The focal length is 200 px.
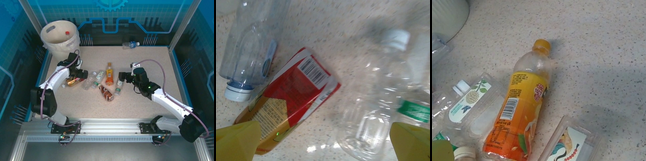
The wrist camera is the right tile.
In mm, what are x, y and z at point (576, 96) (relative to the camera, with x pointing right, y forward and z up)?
(60, 324, -26)

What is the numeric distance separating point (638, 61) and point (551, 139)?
0.637 feet

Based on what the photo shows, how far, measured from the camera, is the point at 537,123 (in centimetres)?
32.2

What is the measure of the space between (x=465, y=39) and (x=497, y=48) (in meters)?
0.111

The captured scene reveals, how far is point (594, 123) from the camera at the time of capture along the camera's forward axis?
0.292 metres

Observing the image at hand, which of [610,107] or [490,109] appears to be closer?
[610,107]

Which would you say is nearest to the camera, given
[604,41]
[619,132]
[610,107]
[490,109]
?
[619,132]

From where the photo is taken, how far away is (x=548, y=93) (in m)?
0.344

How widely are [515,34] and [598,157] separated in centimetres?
30.4

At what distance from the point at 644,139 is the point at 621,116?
0.141 feet

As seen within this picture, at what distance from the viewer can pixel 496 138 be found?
259mm

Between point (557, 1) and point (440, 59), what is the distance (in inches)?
12.08

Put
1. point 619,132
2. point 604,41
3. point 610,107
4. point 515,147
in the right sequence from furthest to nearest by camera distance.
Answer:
point 604,41
point 610,107
point 619,132
point 515,147

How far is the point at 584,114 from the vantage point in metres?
0.305

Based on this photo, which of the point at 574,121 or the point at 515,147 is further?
the point at 574,121

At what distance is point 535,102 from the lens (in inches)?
11.46

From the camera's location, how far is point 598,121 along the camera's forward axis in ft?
0.955

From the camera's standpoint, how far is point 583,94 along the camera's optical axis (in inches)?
12.66

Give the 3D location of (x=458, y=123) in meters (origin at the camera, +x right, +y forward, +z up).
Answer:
(-0.116, 0.302, -0.062)

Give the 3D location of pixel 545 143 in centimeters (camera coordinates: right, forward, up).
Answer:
(1.0, 30.2, -9.3)

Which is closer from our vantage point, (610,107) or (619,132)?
(619,132)

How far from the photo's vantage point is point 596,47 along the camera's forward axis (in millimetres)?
362

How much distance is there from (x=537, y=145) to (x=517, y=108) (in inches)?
2.77
